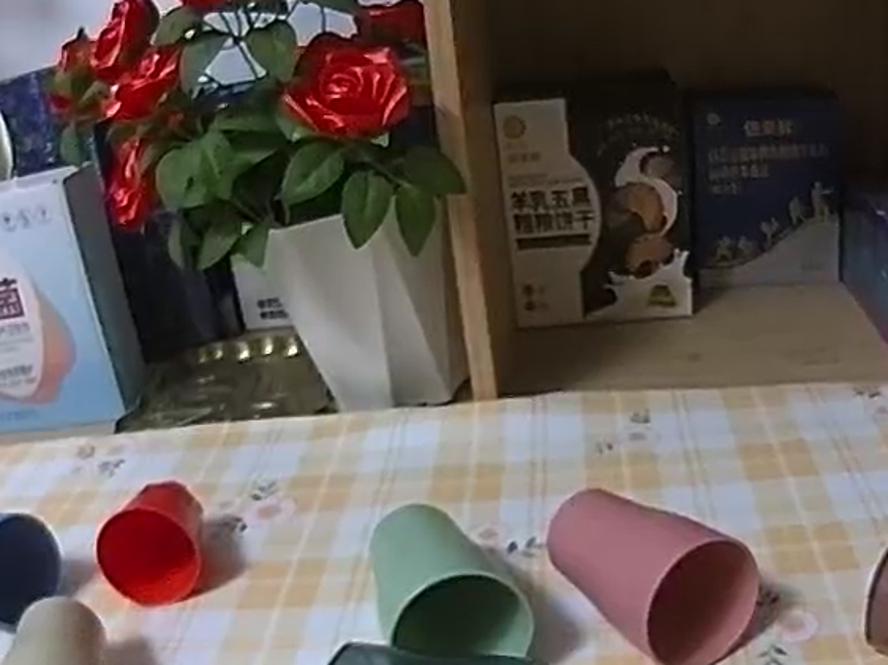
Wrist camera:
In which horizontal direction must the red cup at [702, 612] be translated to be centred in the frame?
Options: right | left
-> left
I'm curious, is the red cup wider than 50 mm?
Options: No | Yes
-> Yes
